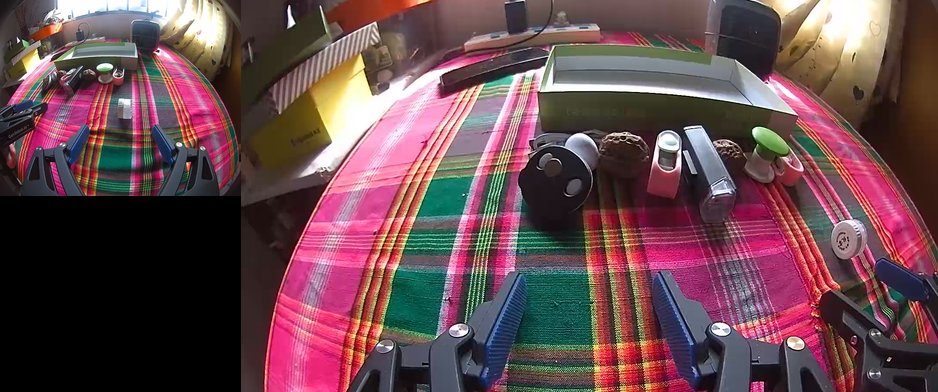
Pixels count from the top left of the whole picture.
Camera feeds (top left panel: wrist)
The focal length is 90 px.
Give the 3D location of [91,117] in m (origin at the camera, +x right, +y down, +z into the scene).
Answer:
(-0.042, 0.024, 0.132)

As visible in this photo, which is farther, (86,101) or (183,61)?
(183,61)

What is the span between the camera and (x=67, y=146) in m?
0.065

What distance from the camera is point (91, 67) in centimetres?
21.8

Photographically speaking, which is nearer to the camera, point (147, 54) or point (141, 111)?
point (141, 111)

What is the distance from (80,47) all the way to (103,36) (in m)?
0.348

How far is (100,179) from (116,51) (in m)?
0.353

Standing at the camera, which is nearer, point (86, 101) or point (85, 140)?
point (85, 140)

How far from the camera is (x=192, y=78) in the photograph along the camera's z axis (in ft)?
0.689

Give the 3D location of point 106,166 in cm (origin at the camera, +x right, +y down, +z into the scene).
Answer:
(-1.6, 7.5, 8.7)

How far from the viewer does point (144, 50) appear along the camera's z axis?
31.9 cm

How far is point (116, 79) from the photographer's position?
6.67 inches

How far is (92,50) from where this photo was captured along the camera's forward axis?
0.314m

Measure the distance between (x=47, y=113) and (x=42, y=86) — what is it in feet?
0.403

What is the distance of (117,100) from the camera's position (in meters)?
0.155

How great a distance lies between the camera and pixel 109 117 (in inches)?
5.23

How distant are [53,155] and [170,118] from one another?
0.157 meters

